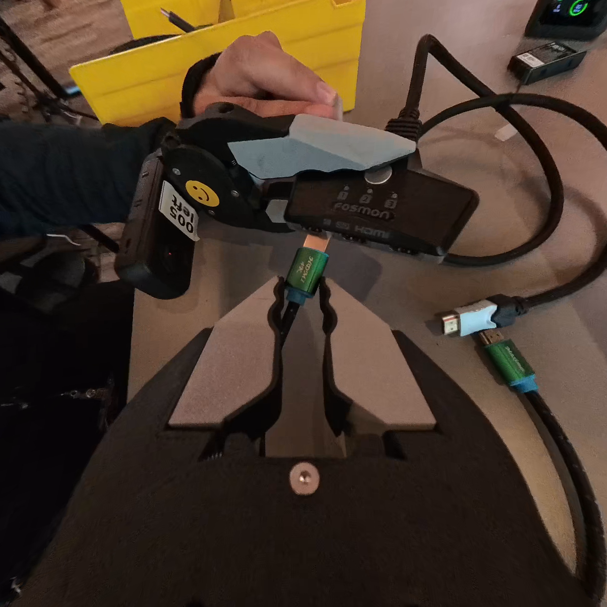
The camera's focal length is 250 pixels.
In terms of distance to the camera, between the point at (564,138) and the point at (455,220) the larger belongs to the point at (564,138).
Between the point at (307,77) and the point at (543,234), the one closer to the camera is the point at (307,77).
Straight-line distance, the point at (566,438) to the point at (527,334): 6.5cm.
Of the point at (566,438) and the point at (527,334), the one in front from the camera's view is the point at (566,438).
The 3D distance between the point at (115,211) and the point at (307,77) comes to 25.3cm.
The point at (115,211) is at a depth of 28.2cm.
